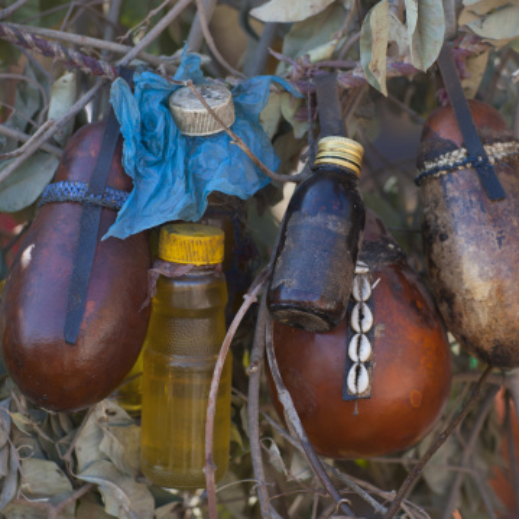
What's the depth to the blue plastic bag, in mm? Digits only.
693
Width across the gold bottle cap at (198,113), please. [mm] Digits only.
36
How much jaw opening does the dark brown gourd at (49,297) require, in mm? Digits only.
82
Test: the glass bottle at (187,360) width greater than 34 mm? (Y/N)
Y
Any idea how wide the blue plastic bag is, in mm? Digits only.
97
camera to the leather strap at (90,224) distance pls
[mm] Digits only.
670
